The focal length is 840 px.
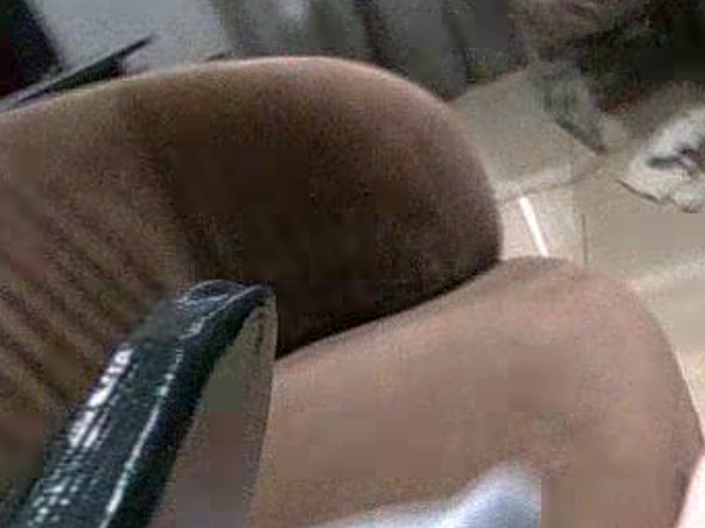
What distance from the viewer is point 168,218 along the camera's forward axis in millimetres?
886

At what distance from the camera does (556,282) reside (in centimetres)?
75.6

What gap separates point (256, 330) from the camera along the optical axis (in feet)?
0.306

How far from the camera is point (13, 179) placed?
87.2cm

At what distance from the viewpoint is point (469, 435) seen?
0.572m

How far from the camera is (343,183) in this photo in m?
0.842

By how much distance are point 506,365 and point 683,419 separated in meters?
0.134

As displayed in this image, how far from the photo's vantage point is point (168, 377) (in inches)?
2.91

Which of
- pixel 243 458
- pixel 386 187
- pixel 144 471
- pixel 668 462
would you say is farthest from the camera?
pixel 386 187

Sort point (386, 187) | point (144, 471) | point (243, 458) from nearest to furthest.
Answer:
point (144, 471), point (243, 458), point (386, 187)

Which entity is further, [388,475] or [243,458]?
[388,475]

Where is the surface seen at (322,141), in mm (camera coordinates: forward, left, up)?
(839, 29, 121)

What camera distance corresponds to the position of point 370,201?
0.839m

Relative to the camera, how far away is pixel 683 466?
55.9 centimetres

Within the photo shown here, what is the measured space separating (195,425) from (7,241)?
2.725ft

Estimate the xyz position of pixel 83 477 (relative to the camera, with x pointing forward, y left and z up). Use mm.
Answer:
(66, 20, -16)

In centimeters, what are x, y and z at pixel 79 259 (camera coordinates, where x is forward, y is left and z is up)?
(85.2, 26.3, 0.4)

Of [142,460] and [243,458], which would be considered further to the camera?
[243,458]

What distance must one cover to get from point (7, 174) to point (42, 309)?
150 mm

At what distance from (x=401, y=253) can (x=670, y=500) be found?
394 millimetres

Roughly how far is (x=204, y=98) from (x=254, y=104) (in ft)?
0.198

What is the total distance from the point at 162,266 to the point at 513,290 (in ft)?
1.166

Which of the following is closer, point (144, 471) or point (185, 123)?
point (144, 471)
